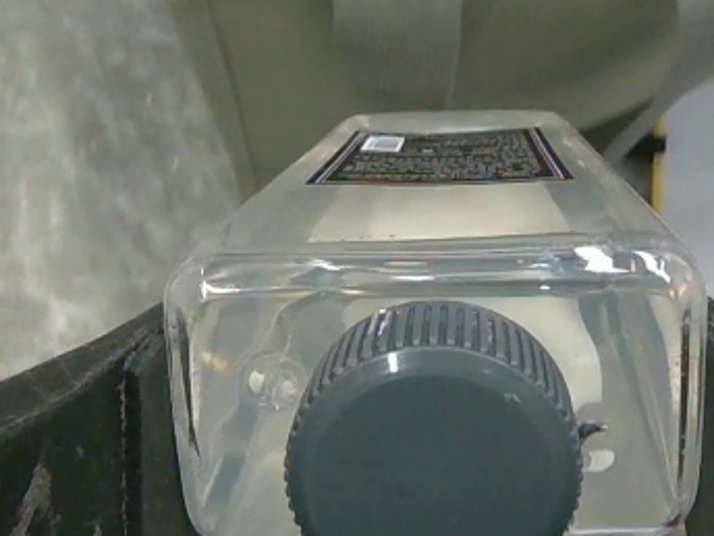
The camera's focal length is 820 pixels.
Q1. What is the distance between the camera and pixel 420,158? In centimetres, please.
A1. 16.1 centimetres from the camera.

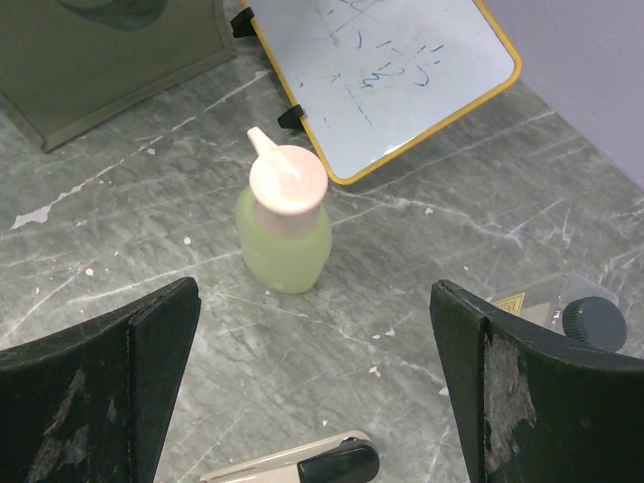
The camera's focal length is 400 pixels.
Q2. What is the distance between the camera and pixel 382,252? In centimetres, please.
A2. 43.2 centimetres from the camera.

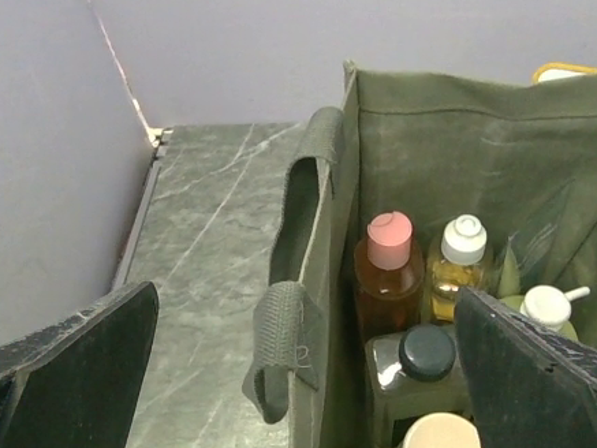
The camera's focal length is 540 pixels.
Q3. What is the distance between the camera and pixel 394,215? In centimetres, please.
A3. 37.4 centimetres from the camera.

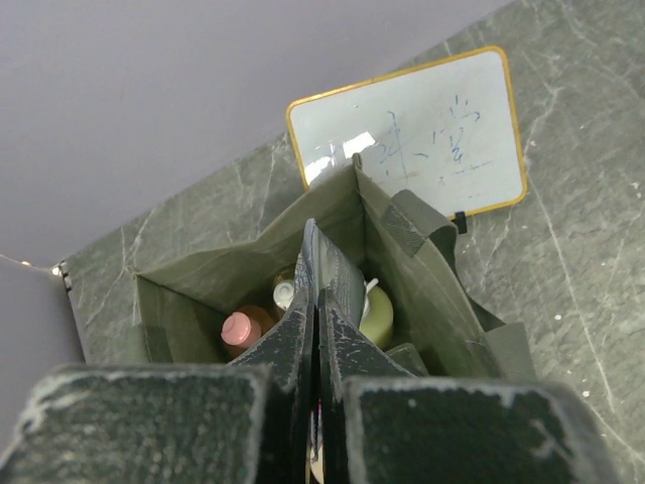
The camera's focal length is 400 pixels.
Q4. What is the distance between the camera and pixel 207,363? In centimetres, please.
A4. 36.6 centimetres from the camera.

